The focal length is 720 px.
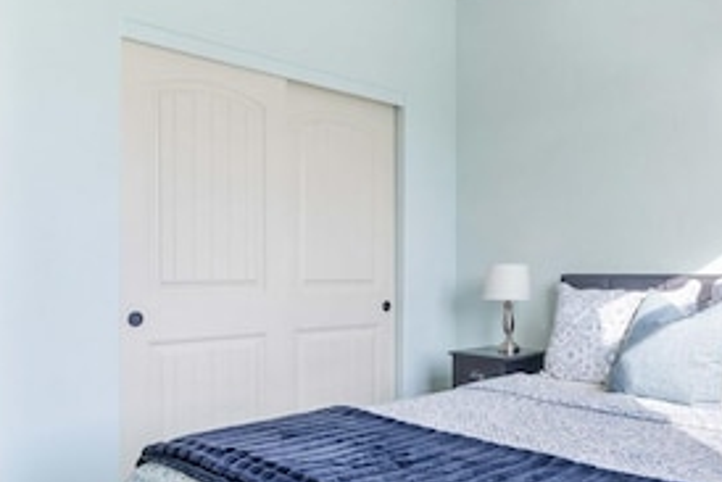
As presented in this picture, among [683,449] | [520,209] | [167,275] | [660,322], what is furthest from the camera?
[520,209]

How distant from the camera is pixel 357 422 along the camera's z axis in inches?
82.7

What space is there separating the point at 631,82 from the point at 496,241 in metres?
1.13

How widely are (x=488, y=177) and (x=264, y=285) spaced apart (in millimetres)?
1431

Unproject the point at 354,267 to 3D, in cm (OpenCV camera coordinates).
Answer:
(-2, 15, 393)

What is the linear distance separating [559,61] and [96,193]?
7.56 feet

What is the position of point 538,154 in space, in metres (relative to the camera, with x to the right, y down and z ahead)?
(0.96, -0.46, 3.79)

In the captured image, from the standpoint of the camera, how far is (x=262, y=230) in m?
3.52

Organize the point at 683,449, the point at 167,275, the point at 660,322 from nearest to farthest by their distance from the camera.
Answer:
the point at 683,449
the point at 660,322
the point at 167,275

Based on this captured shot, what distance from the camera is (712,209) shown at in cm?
300

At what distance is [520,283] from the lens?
358 centimetres

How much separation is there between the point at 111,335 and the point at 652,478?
213 centimetres

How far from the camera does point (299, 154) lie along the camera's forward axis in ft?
12.2

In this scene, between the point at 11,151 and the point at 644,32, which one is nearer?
the point at 11,151

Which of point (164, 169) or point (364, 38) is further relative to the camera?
point (364, 38)

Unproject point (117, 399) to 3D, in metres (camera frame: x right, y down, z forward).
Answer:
(-0.94, 0.63, 2.94)

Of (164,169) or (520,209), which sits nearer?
(164,169)

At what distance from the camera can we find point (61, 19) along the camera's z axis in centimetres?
285

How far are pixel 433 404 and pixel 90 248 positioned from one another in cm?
145

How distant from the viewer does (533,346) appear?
3806 millimetres

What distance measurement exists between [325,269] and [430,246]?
27.8 inches

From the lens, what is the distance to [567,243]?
3617 mm

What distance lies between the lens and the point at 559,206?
3.67 meters
